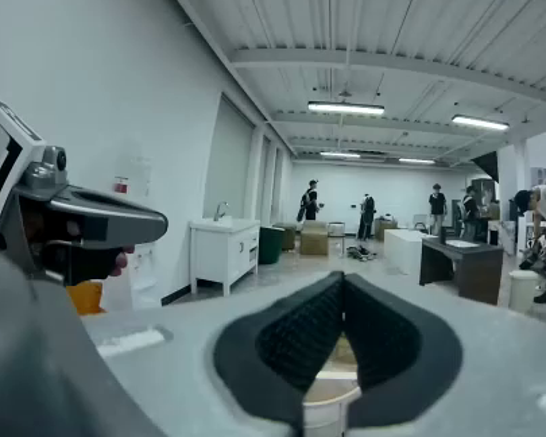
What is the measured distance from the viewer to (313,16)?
1.340m

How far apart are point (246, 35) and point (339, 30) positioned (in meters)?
1.066

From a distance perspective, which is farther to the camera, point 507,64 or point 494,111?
point 494,111

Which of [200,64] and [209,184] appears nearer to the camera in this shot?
[200,64]

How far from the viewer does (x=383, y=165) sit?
4.484 metres

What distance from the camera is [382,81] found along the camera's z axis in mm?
2104

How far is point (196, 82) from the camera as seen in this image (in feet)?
6.509

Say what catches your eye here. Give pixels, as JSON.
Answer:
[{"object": "round table", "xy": [324, 406]}]

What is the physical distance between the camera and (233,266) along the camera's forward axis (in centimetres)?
248.9

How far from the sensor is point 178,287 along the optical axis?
7.558 feet

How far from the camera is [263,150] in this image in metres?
4.765

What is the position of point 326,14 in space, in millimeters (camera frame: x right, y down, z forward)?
(353, -1884, 1263)

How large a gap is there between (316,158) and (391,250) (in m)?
2.895

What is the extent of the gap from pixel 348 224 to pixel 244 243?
10.202 ft

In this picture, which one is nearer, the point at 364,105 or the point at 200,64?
the point at 200,64

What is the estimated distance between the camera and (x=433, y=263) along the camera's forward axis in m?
1.883

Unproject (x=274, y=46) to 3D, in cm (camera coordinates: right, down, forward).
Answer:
(-12.7, -197.5, 191.2)

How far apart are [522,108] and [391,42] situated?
2.911m
